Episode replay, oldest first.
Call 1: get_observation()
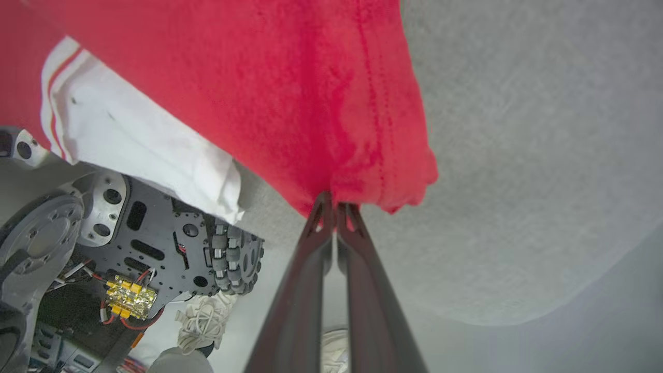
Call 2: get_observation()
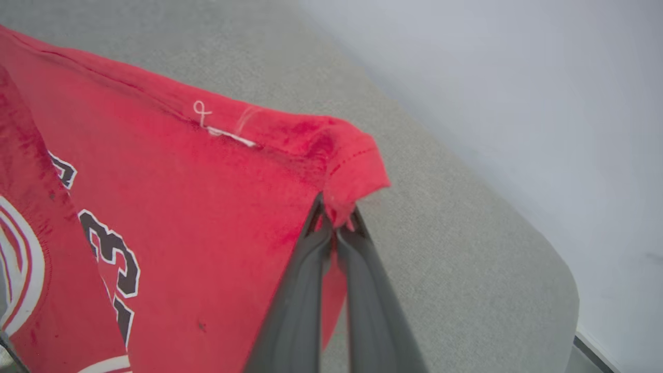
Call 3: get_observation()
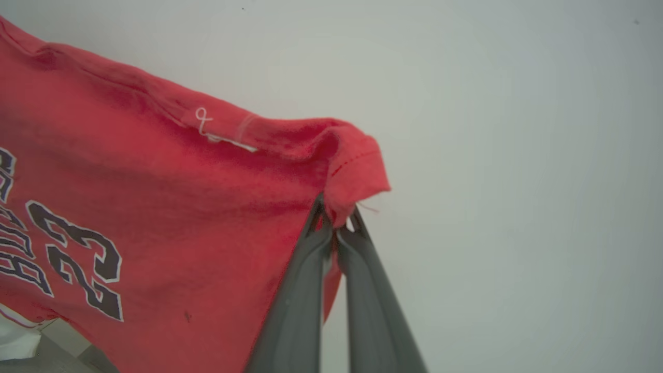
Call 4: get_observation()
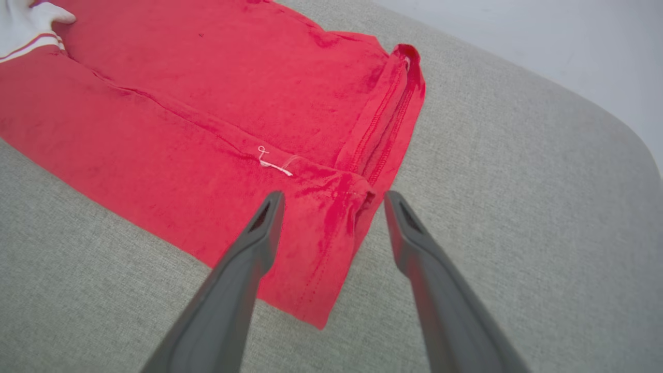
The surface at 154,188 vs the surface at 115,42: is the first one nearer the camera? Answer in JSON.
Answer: {"value": true}
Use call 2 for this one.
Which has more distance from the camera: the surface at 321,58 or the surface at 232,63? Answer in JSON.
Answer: {"value": "surface at 321,58"}
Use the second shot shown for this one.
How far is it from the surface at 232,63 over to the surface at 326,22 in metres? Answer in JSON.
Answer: {"value_m": 0.300}
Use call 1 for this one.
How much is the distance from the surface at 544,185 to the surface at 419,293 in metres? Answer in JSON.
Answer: {"value_m": 0.126}
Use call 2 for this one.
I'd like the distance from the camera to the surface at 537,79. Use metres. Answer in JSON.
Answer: {"value_m": 0.368}
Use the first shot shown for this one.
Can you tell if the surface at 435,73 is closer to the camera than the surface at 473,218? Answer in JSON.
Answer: {"value": true}
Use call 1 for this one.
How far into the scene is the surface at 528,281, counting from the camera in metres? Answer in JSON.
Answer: {"value_m": 0.206}
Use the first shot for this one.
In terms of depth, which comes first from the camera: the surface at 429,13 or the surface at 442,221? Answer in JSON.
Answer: {"value": "surface at 429,13"}
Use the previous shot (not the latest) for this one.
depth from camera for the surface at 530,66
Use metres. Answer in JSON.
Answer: {"value_m": 0.227}
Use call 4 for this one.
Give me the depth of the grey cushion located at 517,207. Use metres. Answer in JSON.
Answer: {"value_m": 0.206}
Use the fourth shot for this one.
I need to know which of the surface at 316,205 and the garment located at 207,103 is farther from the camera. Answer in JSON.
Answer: {"value": "garment located at 207,103"}
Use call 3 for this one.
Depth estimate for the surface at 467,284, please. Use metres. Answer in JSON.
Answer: {"value_m": 0.289}
